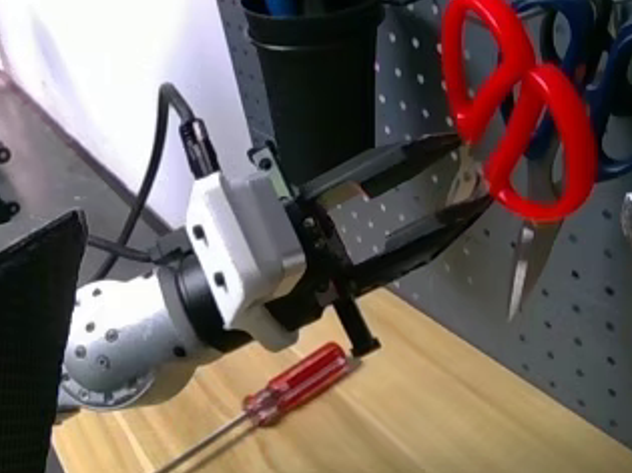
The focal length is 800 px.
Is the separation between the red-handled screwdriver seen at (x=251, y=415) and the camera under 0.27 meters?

No.

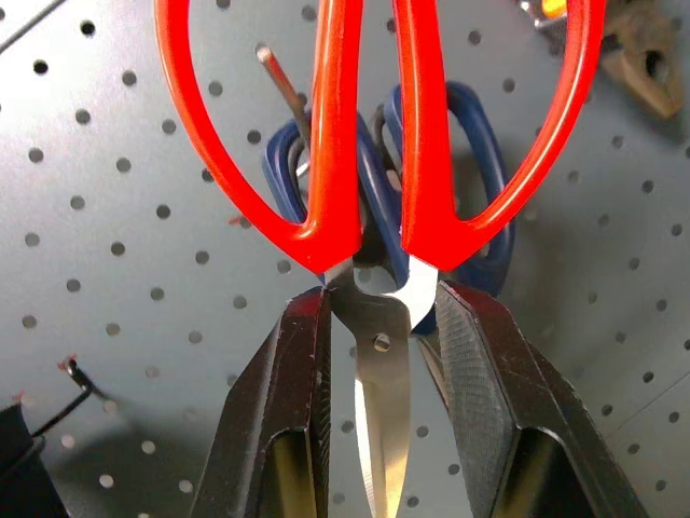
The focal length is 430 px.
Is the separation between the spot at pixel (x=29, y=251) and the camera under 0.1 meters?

No.

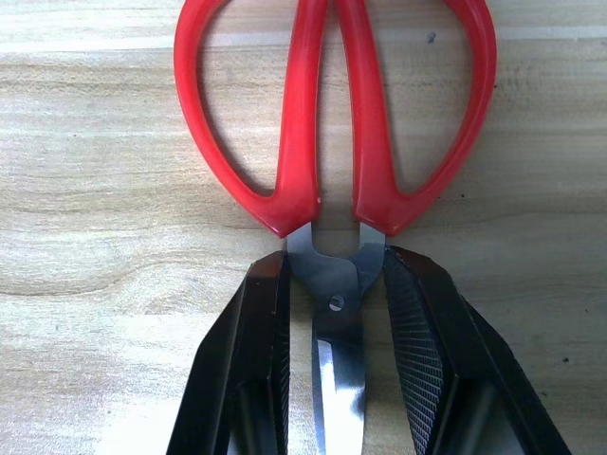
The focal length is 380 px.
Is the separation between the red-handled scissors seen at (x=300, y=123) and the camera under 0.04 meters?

No.

